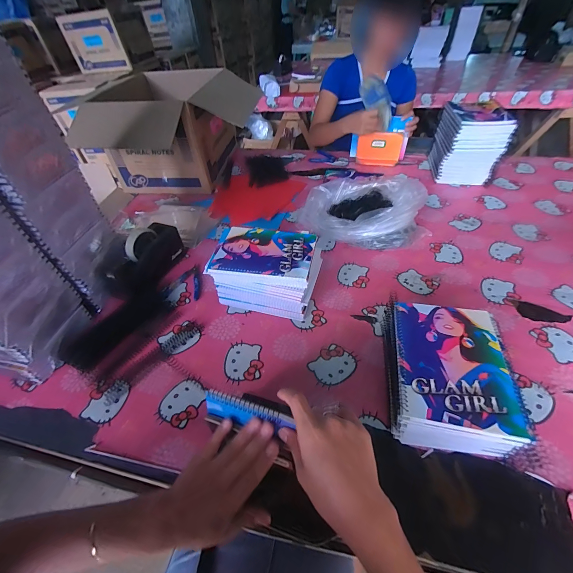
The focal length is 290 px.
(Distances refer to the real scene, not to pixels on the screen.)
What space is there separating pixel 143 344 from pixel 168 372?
3.82 inches

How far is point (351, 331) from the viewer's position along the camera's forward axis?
1.962 ft

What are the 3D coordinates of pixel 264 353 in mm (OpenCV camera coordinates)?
(-43, 133, 575)

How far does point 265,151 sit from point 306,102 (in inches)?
42.41

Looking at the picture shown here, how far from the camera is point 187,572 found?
49.2cm

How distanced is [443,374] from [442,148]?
2.901 ft

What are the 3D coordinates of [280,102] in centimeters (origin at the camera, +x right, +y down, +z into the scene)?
(-4.0, -130.6, 202.2)

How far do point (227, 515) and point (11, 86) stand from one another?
26.99 inches

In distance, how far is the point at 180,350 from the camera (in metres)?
0.593

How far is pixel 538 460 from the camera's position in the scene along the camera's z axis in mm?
429

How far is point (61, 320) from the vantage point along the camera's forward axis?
1.930ft

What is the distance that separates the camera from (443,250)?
75.5cm

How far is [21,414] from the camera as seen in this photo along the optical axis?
20.77 inches

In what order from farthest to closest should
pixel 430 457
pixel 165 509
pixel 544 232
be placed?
pixel 544 232, pixel 430 457, pixel 165 509

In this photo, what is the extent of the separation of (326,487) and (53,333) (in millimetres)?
593

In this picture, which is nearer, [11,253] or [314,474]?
[314,474]

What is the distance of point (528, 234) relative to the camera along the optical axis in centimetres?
79.1

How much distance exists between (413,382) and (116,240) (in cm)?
70.7

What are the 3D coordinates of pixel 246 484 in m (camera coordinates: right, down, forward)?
(-0.046, 0.229, 0.337)

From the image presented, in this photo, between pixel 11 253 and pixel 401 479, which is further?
pixel 11 253

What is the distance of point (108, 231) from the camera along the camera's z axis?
0.677m

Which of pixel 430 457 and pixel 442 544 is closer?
pixel 442 544

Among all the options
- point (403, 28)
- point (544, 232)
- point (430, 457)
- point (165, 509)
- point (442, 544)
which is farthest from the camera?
point (403, 28)
